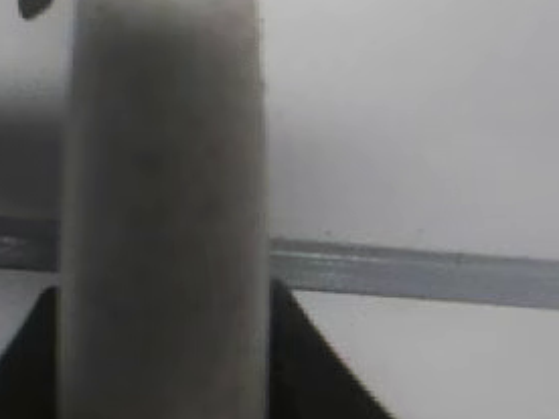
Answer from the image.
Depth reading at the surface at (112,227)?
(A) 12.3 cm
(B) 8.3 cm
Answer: B
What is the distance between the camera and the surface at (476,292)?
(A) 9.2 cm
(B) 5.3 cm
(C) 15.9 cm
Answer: C
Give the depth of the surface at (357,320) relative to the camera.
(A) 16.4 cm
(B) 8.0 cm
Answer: A
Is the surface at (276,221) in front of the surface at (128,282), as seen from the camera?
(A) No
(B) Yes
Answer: A
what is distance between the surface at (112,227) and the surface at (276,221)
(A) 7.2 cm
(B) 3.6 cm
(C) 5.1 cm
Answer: A
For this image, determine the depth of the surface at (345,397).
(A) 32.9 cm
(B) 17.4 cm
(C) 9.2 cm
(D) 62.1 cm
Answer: C
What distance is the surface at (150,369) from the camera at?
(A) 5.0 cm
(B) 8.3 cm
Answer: B
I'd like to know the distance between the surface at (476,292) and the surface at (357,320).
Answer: 1.9 cm
